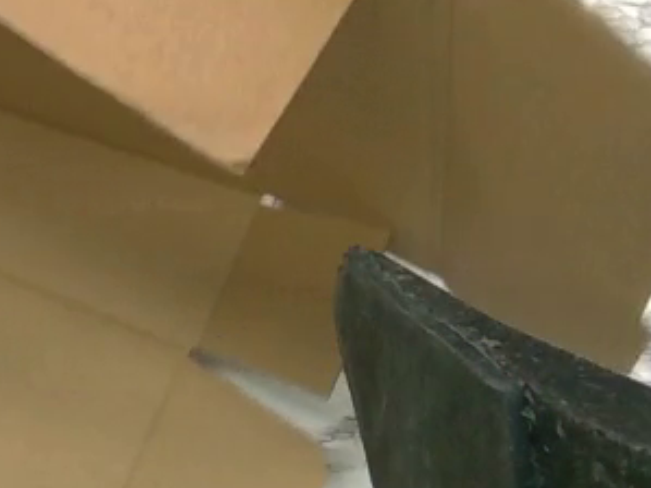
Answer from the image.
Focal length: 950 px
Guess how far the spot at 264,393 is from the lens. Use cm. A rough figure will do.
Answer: 34
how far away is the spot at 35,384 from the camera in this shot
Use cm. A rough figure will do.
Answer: 34
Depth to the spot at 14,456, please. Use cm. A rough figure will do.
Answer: 33
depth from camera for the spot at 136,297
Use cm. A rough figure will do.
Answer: 35
